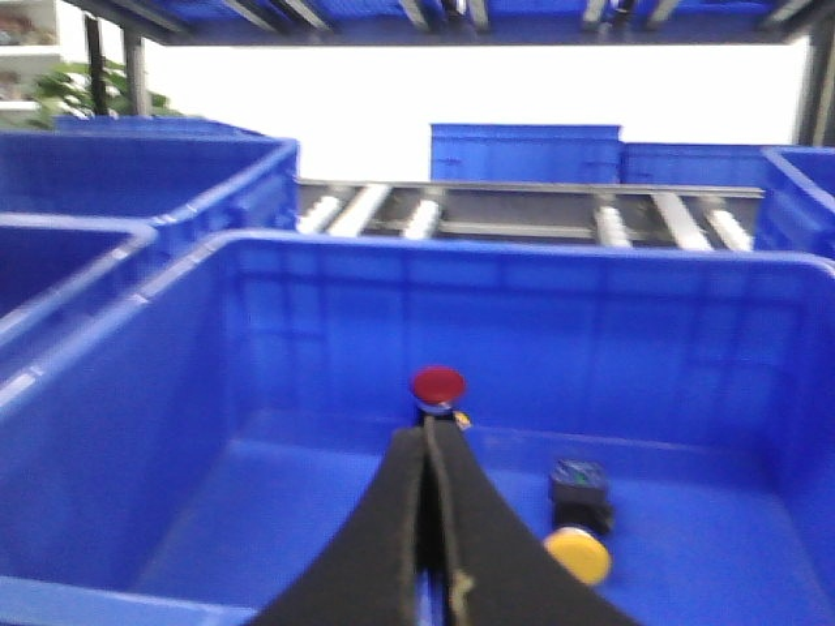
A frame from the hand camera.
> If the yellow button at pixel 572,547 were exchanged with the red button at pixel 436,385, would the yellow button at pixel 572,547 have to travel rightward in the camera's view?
No.
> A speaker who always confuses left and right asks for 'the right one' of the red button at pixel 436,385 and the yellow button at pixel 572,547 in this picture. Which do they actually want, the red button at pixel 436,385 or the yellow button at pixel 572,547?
The red button.
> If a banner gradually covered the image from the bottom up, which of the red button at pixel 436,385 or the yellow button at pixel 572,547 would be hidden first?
The yellow button.
